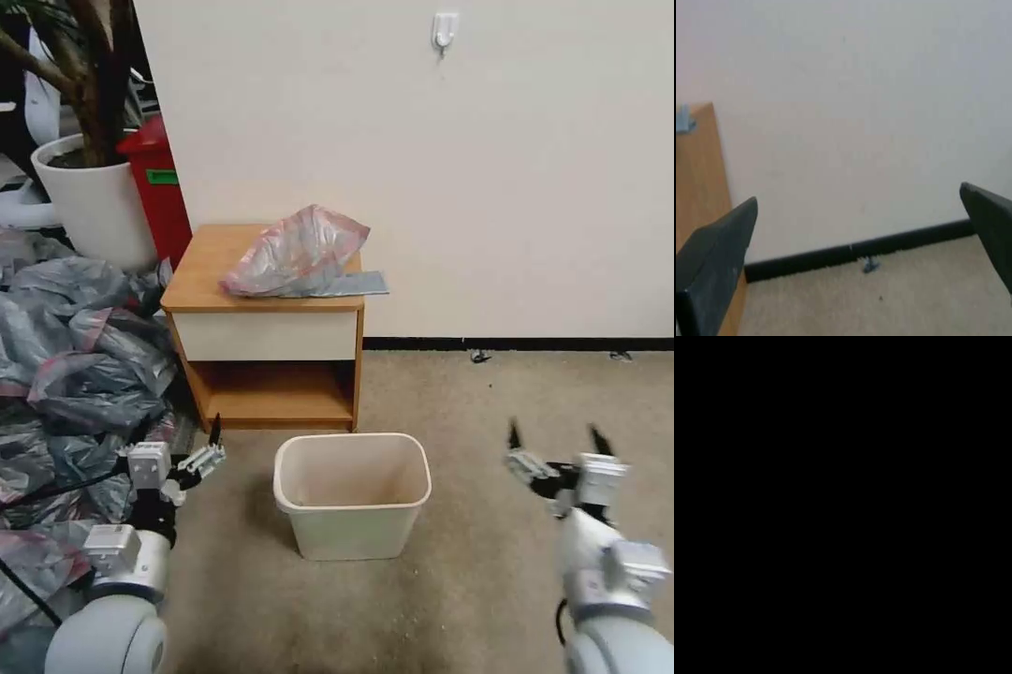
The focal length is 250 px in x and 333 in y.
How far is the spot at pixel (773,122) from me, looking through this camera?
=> 0.744 meters
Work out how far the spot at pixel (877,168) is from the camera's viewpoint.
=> 0.853 meters
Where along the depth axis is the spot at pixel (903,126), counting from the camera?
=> 0.832 meters
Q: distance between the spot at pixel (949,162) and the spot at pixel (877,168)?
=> 0.271 meters
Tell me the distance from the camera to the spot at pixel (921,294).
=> 0.774 meters
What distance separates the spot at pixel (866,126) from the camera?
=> 0.806 meters
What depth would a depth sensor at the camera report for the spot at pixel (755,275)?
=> 0.840 meters
